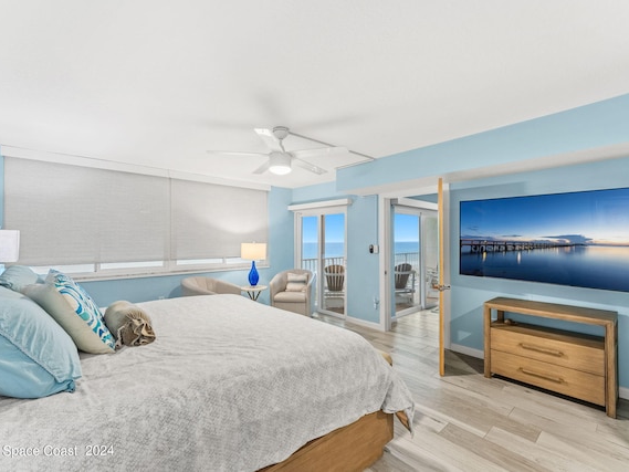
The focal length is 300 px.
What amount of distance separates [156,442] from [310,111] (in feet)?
7.39

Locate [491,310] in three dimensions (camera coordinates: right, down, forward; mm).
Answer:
(1777, 746, 3074)

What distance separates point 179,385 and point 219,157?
3.01 meters

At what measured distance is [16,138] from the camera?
120 inches

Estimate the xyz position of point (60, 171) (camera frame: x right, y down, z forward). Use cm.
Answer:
(-304, -77, 360)

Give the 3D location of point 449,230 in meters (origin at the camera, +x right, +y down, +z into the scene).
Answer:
(1.65, -0.07, 3.73)

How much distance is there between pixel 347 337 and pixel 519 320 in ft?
7.53

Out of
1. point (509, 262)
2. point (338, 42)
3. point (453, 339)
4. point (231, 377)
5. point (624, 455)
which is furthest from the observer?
point (453, 339)

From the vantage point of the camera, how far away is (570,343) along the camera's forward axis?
101 inches

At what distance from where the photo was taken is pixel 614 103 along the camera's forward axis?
224 centimetres

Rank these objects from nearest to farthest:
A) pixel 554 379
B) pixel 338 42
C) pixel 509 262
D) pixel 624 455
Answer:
1. pixel 338 42
2. pixel 624 455
3. pixel 554 379
4. pixel 509 262

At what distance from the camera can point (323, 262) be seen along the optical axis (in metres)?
5.55

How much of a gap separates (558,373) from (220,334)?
2.82 meters

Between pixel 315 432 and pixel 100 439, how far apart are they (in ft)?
3.13

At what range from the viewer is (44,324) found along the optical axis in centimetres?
124

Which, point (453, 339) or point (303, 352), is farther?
point (453, 339)

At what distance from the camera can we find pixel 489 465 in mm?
1847

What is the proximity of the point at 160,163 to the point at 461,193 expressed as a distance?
12.7 ft

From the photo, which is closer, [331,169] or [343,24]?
[343,24]

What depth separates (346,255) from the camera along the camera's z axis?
5.13 metres

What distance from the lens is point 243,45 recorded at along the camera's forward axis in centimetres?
163

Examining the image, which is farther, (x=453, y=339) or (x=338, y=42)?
(x=453, y=339)

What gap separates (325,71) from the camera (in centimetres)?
189
